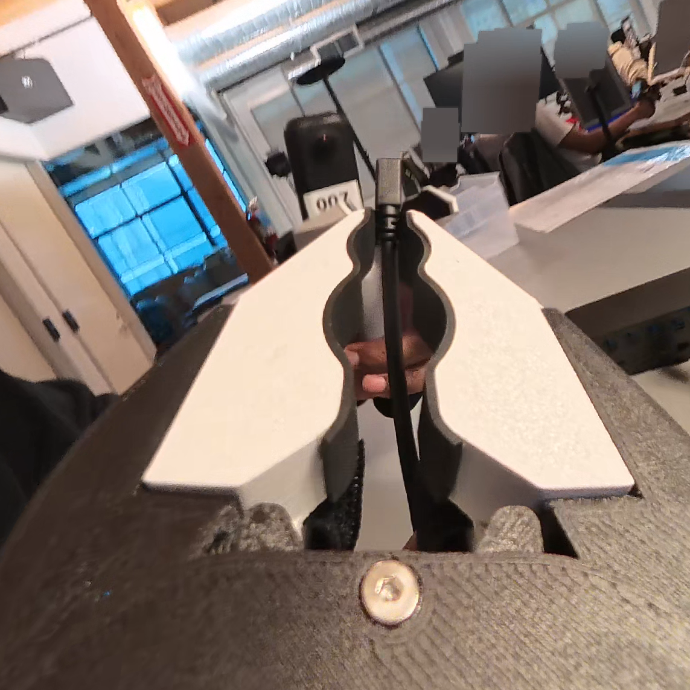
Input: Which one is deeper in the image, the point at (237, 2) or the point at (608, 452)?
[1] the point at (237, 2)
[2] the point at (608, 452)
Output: 1
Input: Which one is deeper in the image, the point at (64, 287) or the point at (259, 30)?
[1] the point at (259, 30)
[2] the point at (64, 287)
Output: 1
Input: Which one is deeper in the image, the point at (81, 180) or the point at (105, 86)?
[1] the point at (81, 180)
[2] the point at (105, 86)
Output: 1
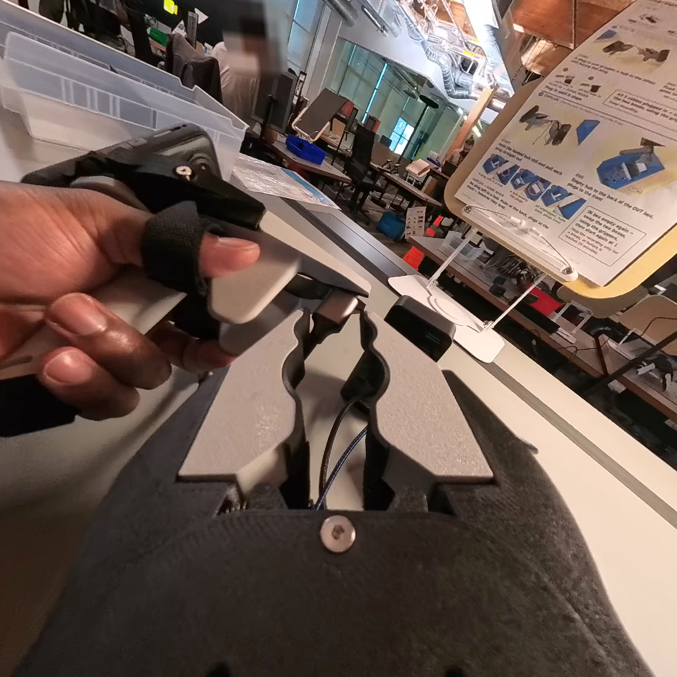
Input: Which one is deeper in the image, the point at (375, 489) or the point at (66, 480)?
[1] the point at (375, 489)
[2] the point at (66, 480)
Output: 1
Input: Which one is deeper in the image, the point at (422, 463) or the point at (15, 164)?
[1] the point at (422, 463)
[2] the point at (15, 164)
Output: 2
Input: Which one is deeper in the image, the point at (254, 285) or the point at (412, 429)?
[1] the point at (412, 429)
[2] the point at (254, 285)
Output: 2
